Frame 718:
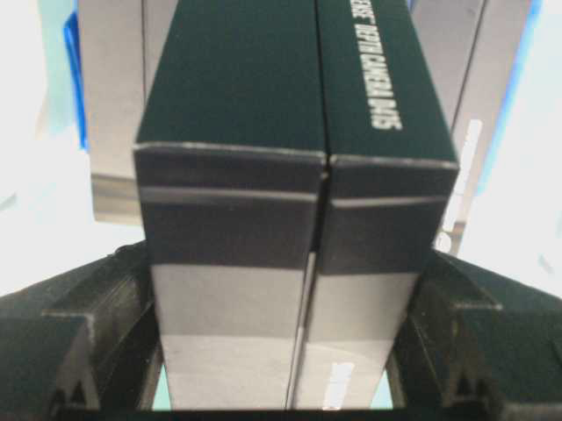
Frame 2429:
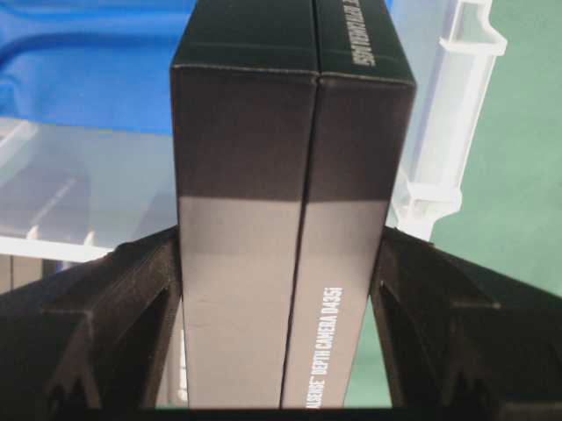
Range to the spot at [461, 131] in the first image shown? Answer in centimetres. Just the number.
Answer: 27.9
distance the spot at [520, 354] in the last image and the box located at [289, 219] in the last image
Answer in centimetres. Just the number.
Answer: 6.4
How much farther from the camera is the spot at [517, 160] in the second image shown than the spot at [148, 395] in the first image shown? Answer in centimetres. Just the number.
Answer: 32.4
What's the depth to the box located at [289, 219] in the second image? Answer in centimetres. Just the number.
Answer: 13.2
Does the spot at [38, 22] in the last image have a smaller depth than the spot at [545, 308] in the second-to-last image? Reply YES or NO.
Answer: NO
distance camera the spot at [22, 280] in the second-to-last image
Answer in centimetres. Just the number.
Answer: 33.5
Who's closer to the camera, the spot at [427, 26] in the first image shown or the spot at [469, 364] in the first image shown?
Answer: spot at [469, 364] in the first image shown
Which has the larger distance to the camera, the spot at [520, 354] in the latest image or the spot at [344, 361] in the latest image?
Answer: spot at [344, 361] in the latest image
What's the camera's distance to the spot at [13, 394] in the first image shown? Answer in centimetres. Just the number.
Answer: 7.7
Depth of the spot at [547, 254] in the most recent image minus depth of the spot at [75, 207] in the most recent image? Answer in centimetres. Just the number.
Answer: 16.5
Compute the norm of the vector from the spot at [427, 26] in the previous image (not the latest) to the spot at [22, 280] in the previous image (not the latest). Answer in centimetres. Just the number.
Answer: 26.2
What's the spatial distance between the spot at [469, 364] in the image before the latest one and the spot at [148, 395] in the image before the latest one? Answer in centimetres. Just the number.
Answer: 7.1
